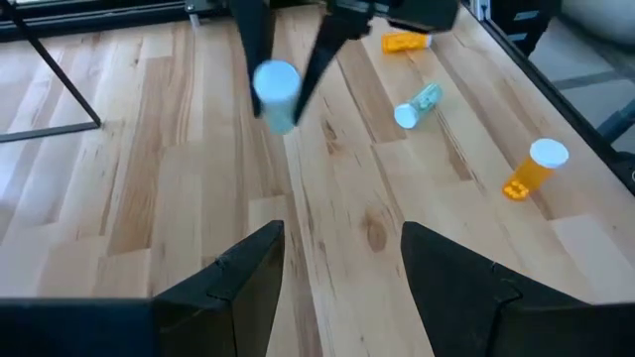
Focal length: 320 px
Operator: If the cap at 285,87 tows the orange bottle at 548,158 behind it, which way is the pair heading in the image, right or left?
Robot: left
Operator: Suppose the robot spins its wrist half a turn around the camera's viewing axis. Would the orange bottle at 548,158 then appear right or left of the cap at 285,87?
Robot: left
